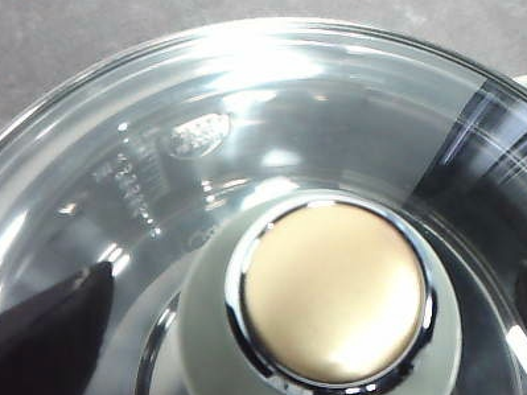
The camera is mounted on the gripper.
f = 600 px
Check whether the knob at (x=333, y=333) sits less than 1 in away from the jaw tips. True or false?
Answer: True
